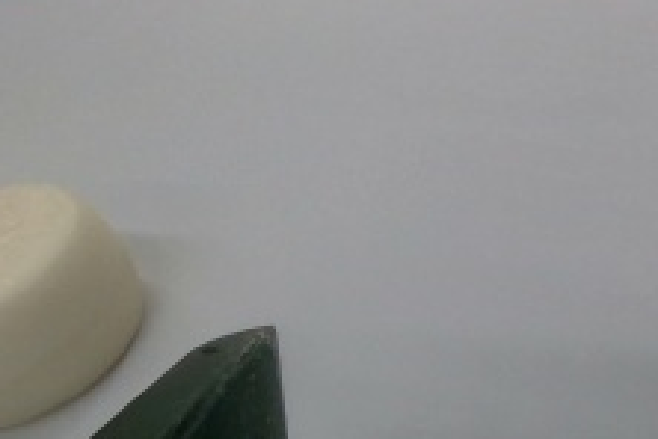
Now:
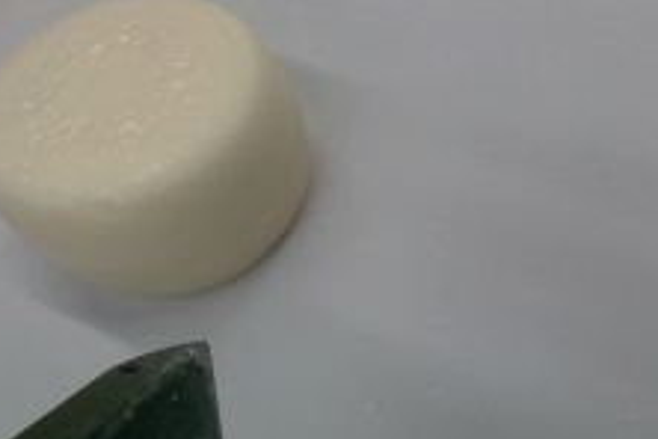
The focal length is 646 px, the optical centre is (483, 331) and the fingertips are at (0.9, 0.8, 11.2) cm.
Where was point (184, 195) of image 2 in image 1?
[9, 314]
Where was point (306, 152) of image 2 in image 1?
[137, 286]
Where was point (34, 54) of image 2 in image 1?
out of view
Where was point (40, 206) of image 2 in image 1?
out of view
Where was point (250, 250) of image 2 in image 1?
[84, 368]
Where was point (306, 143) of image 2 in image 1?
[138, 284]
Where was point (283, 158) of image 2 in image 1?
[108, 281]
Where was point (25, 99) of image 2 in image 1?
out of view
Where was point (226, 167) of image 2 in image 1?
[48, 289]
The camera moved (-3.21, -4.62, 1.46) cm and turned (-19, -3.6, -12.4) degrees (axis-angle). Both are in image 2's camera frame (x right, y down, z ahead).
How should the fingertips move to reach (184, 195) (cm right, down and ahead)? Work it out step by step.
Same point in image 1: (9, 314)
Lens distortion: small
Corrected for the turn = (9, 314) rotated by (19, 3.6, 12.4) degrees = (68, -9)
Parallax in y = -9 − 195 = -204 px
Pixels from centre = -9 − 331 = -340 px
Depth = (focal length × move down − pixels from centre × move ahead) / parallax = (646 × (-4.62) − (-340) × 1.46) / (-204) = (-2984.52 − (-496.4)) / (-204) = -2488.12 / (-204) = 12.2 cm
Right of the camera = (x − centre x) × depth / focal length = (184 − 483) × 12.2 / 646 = -5.6 cm
Down from the camera = (y − centre y) × depth / focal length = (195 − 331) × 12.2 / 646 = -2.6 cm
Offset = (right, down, depth) − fingertips = (-5.6, -2.6, 12.2) − (0.9, 0.8, 11.2) = (-6.5, -3.4, 1.0) cm
If I closed now, would that point be between the fingertips? no
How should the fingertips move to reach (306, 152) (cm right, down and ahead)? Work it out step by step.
Same point in image 1: (137, 286)
Lens distortion: small
Corrected for the turn = (137, 286) rotated by (19, 3.6, 12.4) degrees = (198, -14)
Parallax in y = -14 − 152 = -166 px
Pixels from centre = -14 − 331 = -345 px
Depth = (focal length × move down − pixels from centre × move ahead) / parallax = (646 × (-4.62) − (-345) × 1.46) / (-166) = (-2984.52 − (-503.7)) / (-166) = -2480.82 / (-166) = 14.9 cm
Right of the camera = (x − centre x) × depth / focal length = (306 − 483) × 14.9 / 646 = -4.1 cm
Down from the camera = (y − centre y) × depth / focal length = (152 − 331) × 14.9 / 646 = -4.1 cm
Offset = (right, down, depth) − fingertips = (-4.1, -4.1, 14.9) − (0.9, 0.8, 11.2) = (-5.0, -4.9, 3.7) cm
If I closed now, would that point be between the fingertips? no
